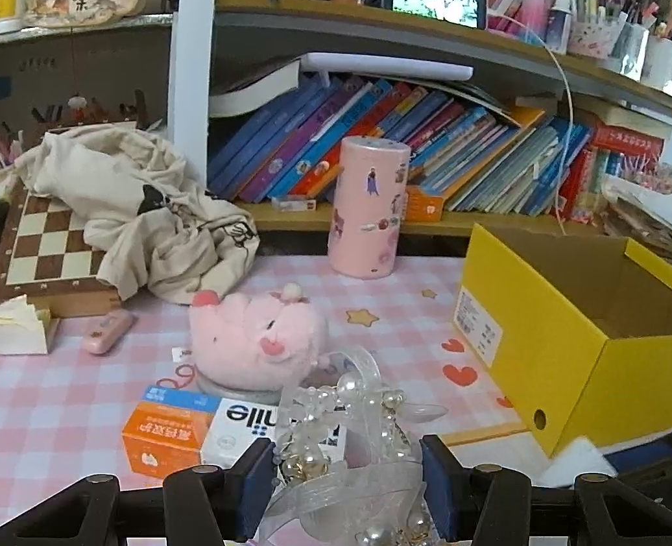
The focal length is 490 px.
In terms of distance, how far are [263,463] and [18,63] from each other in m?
0.89

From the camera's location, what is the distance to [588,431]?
33.9cm

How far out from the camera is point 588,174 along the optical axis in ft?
2.60

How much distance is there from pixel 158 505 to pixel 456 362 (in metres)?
0.40

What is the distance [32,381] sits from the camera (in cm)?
36.0

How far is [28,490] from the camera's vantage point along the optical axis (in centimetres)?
26.1

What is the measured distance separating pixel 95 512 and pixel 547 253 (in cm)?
52.2

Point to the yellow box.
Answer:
(596, 324)

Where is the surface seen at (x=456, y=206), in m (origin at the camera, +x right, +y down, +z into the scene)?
(0.192, -0.109, 0.760)

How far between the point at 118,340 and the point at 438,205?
18.56 inches

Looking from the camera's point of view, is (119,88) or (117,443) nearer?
(117,443)

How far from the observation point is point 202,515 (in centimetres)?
7.7

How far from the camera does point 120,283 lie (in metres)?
0.42

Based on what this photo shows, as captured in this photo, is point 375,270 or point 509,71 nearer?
point 375,270

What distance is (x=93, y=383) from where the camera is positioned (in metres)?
0.37

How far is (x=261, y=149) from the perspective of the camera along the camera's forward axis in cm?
65.6

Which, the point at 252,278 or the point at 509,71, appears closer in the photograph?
the point at 252,278

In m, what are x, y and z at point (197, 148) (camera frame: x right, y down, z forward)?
(-0.163, -0.150, 0.547)
